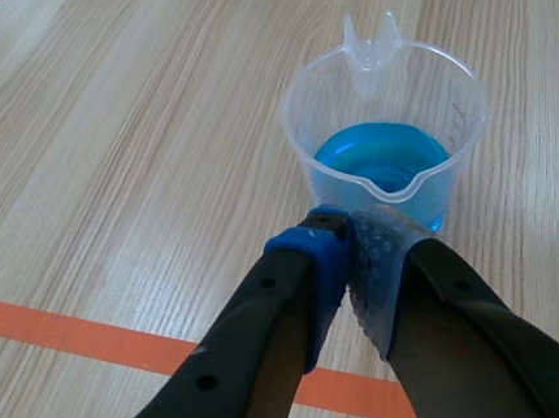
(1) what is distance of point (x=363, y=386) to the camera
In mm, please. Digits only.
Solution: 246
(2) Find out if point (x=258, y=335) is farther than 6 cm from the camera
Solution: Yes
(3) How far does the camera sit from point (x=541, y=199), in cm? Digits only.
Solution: 29.3
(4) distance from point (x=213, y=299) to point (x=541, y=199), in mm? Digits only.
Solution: 199
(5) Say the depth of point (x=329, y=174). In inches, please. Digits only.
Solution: 8.8
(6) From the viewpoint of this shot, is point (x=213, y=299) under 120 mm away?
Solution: No
